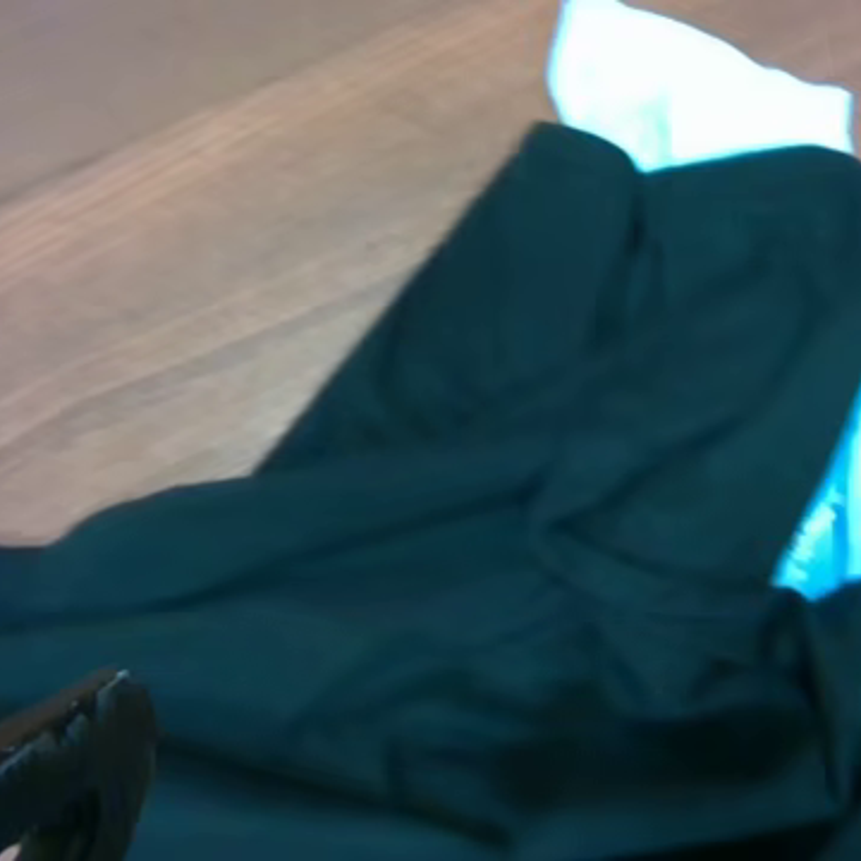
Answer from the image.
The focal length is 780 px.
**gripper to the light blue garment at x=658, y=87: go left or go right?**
right

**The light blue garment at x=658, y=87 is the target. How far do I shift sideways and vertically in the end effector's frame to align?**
8.2 centimetres right and 6.5 centimetres up

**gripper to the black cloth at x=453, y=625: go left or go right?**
left

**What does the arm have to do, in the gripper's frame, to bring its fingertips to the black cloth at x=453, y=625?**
2.8 centimetres left, 15.8 centimetres down and 21.2 centimetres forward

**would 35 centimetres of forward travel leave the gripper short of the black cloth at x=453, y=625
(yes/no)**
no

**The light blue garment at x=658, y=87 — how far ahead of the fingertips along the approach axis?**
~41.5 centimetres

